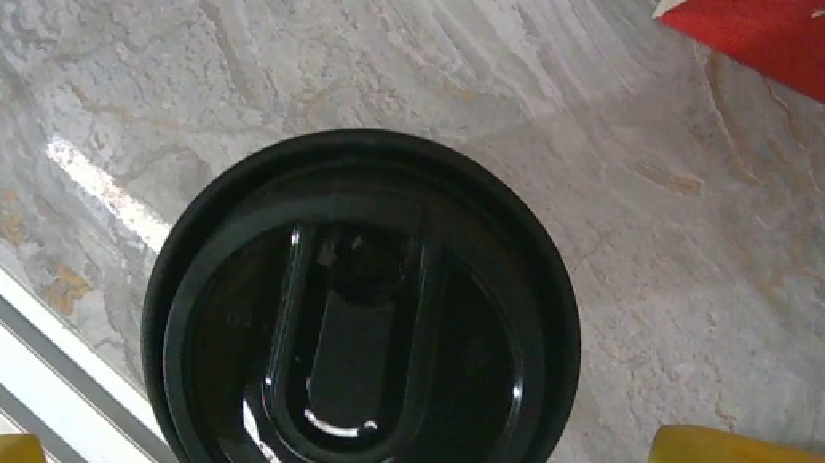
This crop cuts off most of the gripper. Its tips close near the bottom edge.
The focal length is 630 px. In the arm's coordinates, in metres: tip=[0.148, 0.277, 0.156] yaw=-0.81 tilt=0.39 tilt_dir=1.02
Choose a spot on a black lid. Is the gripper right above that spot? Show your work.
Black lid: at (359, 340)
Where the gripper would land: (360, 411)
Error right in the picture ≈ 0.000 m
Error up in the picture ≈ 0.013 m
Picture right, in the arm's axes = (cos(yaw), sin(yaw)) = (cos(-0.81), sin(-0.81)) = (0.689, -0.724)
Picture up, in the arm's axes = (-sin(yaw), cos(yaw)) = (0.724, 0.689)
Move = error right × picture right + error up × picture up = 0.000 × (0.689, -0.724) + 0.013 × (0.724, 0.689) = (0.009, 0.009) m
Target = tip + move = (0.148, 0.277) + (0.009, 0.009) = (0.157, 0.286) m
Distance to move = √(0.009² + 0.009²) = 0.013 m
Lined up (within 0.02 m)? 0.013 < 0.02, so yes
